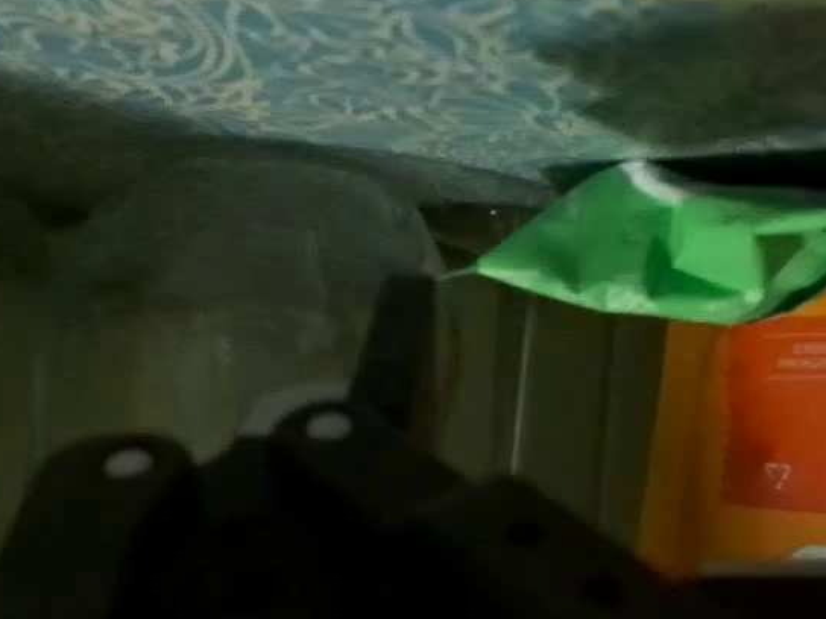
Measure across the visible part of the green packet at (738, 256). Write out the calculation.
Actual size ~ 2.4 cm
Opposite edges: (731, 323), (746, 189)
Apparent size = sqrt((746 - 731)**2 + (323 - 189)**2) = 135 px
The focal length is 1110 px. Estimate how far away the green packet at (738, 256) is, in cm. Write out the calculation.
Depth = focal length * actual size / apparent size = 1110 * 2.4 / 135 = 19.7 cm
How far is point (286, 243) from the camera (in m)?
0.232
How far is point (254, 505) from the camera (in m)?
0.111
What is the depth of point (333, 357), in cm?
23.5
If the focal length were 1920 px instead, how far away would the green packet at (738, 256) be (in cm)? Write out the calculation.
Depth = focal length * actual size / apparent size = 1920 * 2.4 / 135 = 34.1 cm
